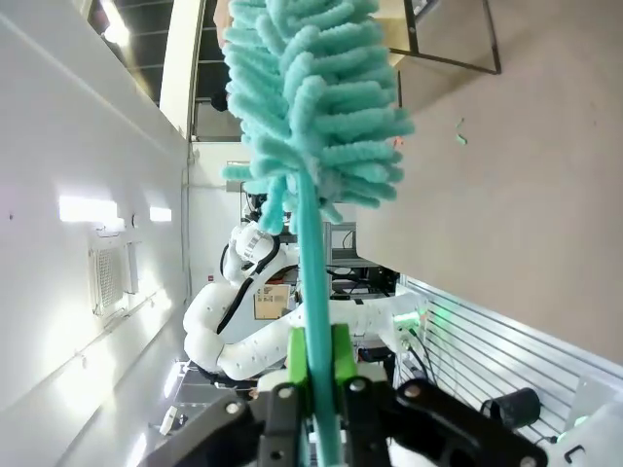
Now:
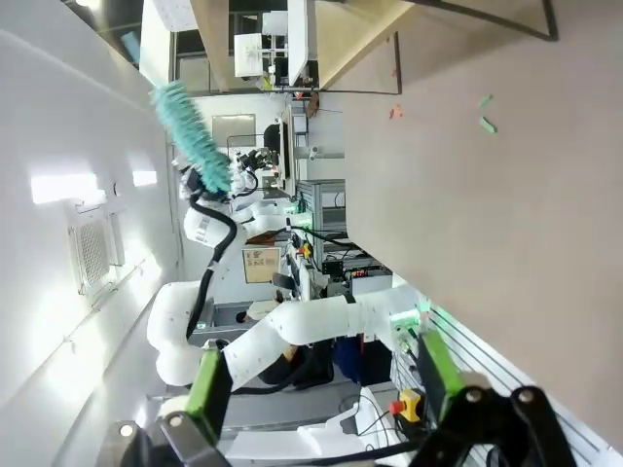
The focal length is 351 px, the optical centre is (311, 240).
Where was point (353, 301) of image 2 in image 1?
[361, 303]
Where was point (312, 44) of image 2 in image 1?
hidden
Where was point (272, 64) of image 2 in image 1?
hidden
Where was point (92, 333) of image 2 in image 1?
[103, 352]
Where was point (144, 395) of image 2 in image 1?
[146, 423]
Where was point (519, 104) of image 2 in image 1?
[480, 121]
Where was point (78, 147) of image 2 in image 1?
[103, 175]
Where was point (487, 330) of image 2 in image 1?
[468, 290]
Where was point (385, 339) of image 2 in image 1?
[389, 338]
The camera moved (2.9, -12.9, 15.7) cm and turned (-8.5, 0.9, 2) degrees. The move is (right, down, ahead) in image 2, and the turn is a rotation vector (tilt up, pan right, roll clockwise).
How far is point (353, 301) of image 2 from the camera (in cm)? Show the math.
Same point in image 1: (361, 303)
Lens distortion: small
With the camera's turn undone = (361, 303) rotated by (8.5, -0.9, -2) degrees = (356, 249)
Parallax in y = 249 − 301 = -52 px
Pixels from centre = 249 − 240 = 9 px
Depth = (focal length × move down − pixels from centre × move ahead) ÷ parallax = (351 × (-12.9) − 9 × 15.7) ÷ (-52) = (-4527.9 − 141.3) ÷ (-52) = -4669.2 ÷ (-52) = 89.8 cm
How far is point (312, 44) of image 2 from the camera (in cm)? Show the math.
Same point in image 1: hidden, so can't triangulate
Depth ≈ 152.8 cm
